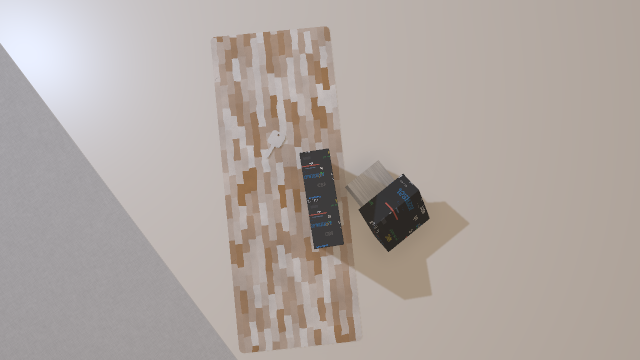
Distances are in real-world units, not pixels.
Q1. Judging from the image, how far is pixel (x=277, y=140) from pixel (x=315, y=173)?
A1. 21.3 cm

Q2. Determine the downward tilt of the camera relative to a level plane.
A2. 86°

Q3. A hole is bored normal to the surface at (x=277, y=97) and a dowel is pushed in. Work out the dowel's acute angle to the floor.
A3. 90°

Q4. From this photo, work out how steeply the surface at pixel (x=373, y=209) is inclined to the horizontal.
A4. 30°

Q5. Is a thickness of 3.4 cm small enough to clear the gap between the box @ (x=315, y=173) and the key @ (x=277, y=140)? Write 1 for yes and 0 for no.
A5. 1

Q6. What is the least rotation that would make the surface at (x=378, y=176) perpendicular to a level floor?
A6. 90°

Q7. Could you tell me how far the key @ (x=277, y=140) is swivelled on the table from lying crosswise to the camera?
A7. 60°

